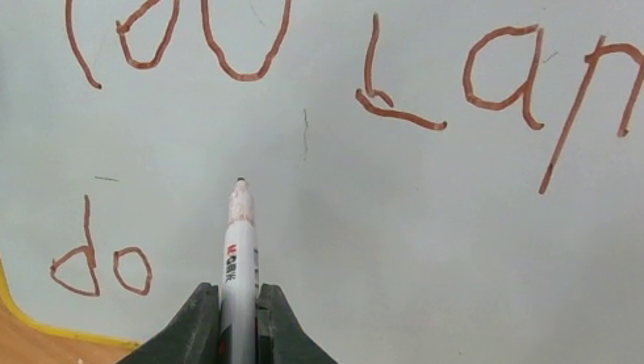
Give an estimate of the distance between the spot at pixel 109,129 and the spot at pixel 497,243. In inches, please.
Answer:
Approximately 6.6 in.
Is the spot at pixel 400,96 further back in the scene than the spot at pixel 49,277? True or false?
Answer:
false
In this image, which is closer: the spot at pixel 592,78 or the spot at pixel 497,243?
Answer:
The spot at pixel 592,78 is nearer.
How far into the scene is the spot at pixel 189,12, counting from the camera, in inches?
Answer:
8.0 in or so.
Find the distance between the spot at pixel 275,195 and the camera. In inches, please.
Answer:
The depth is 9.4 in.
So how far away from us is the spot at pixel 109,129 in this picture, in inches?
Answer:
9.1 in or so.
